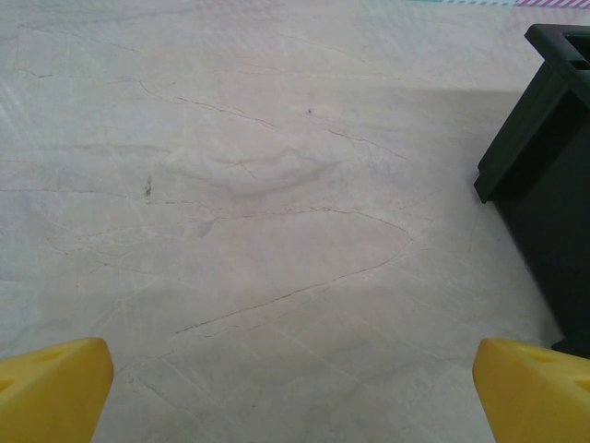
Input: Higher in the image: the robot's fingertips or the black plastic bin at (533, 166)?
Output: the black plastic bin at (533, 166)
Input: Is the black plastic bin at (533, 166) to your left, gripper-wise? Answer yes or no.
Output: no
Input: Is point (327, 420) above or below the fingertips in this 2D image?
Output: below
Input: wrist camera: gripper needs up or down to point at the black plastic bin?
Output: up
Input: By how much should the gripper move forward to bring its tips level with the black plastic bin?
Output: 9.1 centimetres
